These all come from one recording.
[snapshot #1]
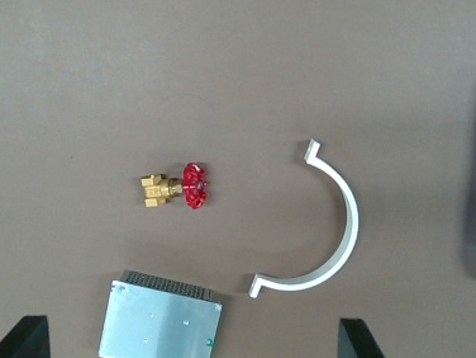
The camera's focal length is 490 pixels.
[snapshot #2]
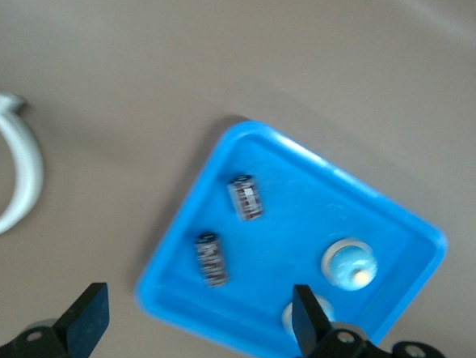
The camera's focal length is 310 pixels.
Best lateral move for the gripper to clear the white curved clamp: right.
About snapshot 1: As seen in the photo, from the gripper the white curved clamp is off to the right.
